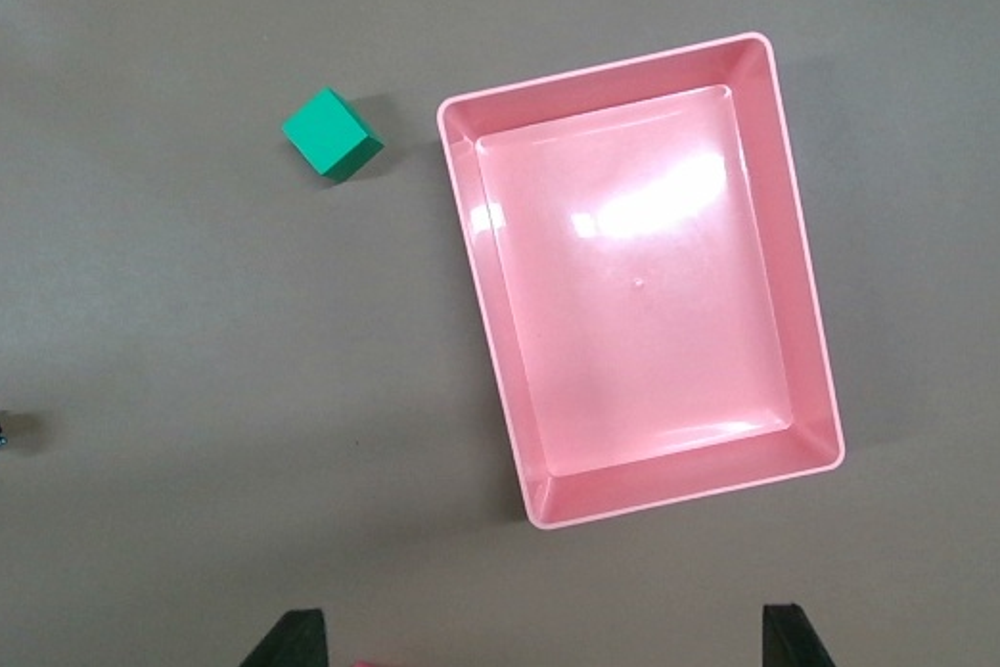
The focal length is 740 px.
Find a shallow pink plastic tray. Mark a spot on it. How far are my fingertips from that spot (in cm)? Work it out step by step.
Where the fingertips would meet: pixel (545, 618), depth: about 16.4 cm
Shallow pink plastic tray: pixel (805, 347), depth: about 57.5 cm
Forward = object depth - fingertip depth = 57.5 - 16.4 = 41.1 cm
Right of the fingertips: about 17.4 cm
Down from the fingertips: about -6.0 cm
Straight-line distance = sqrt(forward^2 + right^2 + down^2) = sqrt(41.1^2 + 17.4^2 + (-6.0)^2) = 45.0 cm
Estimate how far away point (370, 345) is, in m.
0.637
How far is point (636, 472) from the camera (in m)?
0.623
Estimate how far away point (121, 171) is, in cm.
61.9
